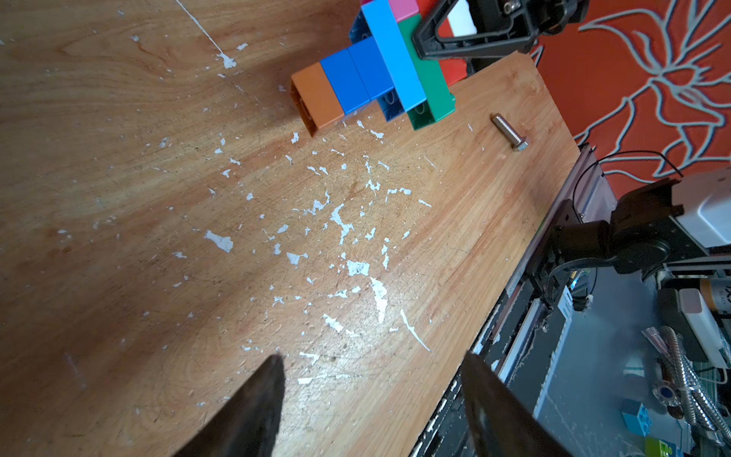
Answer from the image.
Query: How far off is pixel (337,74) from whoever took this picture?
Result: 0.169m
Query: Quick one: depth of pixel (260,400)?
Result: 0.076m
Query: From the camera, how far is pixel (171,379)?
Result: 0.157m
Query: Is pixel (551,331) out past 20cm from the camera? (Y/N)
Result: Y
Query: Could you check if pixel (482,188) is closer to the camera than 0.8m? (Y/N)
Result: Y
